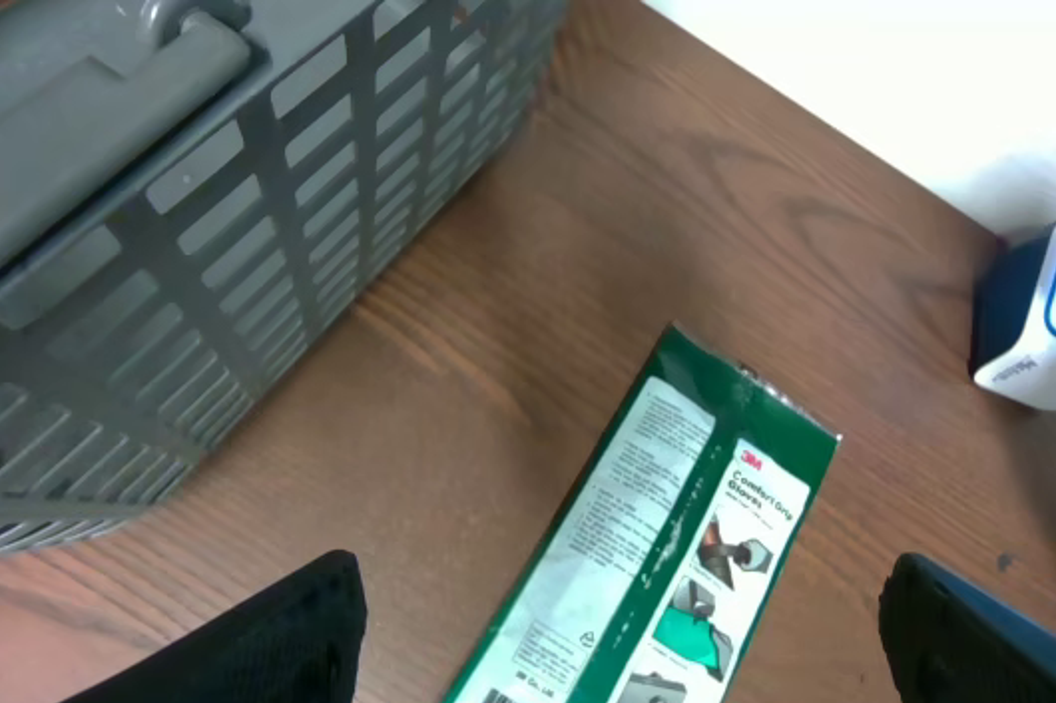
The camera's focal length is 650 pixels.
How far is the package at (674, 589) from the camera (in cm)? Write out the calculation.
Real size ≈ 13.6 cm
Opposite edges: (557, 519), (752, 636)
Size in the image = √((752 − 557)² + (636 − 519)²) = 227 px
Distance from the camera = focal length × real size ÷ size in the image = 650 × 13.6 ÷ 227 = 38.9 cm
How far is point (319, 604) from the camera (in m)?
0.083
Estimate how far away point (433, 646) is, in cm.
34.0
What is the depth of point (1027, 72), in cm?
44.5
